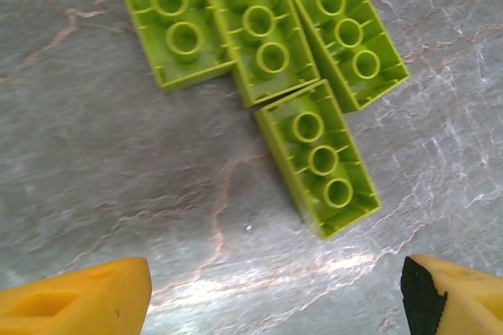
**Seen from the reverse side of a transparent slide of this photo, which side of the longer green lego at (302, 126) is the green brick at (172, 11) on: left or right?**
Right

**To pass between the green brick at (172, 11) and the longer green lego at (302, 126) without going around either, which side of the longer green lego at (302, 126) should the fingers skim past, right or left?**
Left

